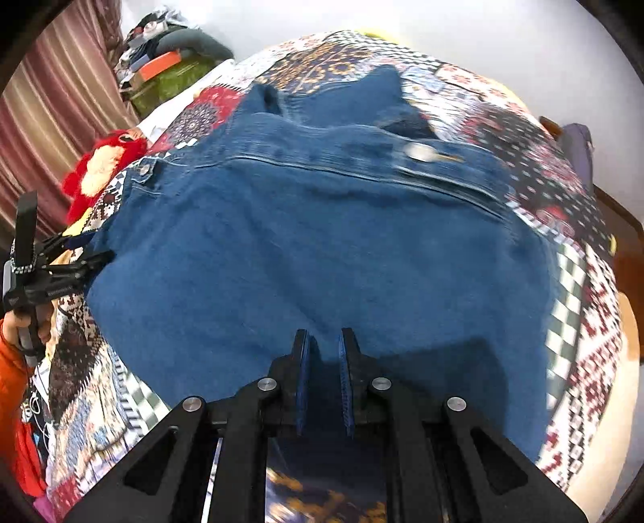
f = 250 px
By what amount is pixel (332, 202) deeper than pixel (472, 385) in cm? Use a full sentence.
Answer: Seen from the camera, pixel (332, 202) lies further off than pixel (472, 385) by about 4.9 centimeters.
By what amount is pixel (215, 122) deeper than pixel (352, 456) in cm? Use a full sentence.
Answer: Seen from the camera, pixel (215, 122) lies further off than pixel (352, 456) by about 27.4 centimeters.
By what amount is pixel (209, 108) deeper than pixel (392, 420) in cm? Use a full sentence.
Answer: Seen from the camera, pixel (209, 108) lies further off than pixel (392, 420) by about 31.3 centimeters.
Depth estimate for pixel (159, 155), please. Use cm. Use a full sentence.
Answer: The camera is separated from pixel (159, 155) by 28.9 centimeters.
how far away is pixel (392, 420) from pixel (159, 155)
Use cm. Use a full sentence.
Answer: The estimated distance from pixel (392, 420) to pixel (159, 155) is 42.1 centimeters.
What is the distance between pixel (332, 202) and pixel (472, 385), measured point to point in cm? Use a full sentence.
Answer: The segment joining pixel (332, 202) and pixel (472, 385) has a length of 12.5 centimeters.
